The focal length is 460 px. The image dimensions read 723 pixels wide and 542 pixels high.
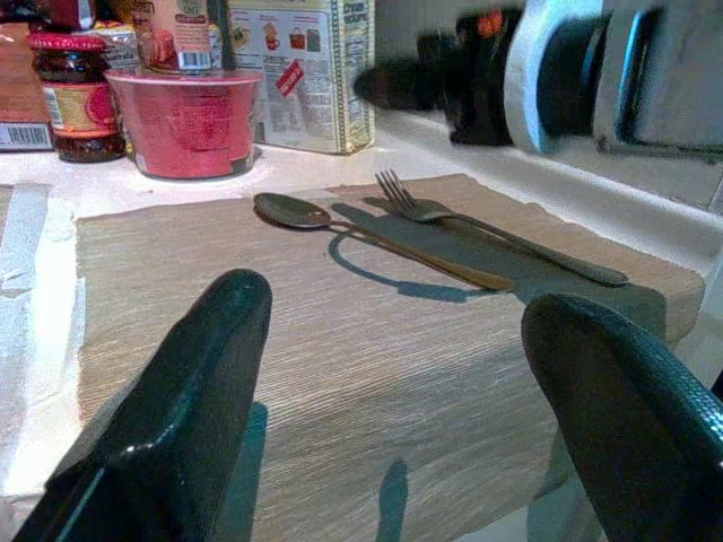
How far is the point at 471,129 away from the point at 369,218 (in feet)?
0.490

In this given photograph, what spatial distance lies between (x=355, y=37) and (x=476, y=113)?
33.0 cm

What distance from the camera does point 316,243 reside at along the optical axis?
0.295m

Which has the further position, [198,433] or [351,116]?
[351,116]

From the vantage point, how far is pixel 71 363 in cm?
18.2

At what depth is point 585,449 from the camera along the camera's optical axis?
8.1cm

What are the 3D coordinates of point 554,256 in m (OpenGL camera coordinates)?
(0.120, 0.010, -0.294)

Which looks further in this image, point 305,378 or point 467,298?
point 467,298

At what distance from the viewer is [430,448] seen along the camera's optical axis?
22.2cm

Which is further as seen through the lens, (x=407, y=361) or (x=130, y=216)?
(x=130, y=216)

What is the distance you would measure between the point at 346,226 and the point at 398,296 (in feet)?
0.311

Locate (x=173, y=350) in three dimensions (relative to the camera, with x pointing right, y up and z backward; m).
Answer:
(-0.029, -0.012, -0.068)

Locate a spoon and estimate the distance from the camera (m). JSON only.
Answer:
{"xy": [293, 211], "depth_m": 0.324}

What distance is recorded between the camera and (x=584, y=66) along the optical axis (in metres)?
0.159

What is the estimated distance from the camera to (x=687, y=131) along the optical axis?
143 mm

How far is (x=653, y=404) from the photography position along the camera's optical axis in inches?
2.54

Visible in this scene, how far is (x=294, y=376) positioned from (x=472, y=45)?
0.488ft

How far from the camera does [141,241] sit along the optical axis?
0.285 metres
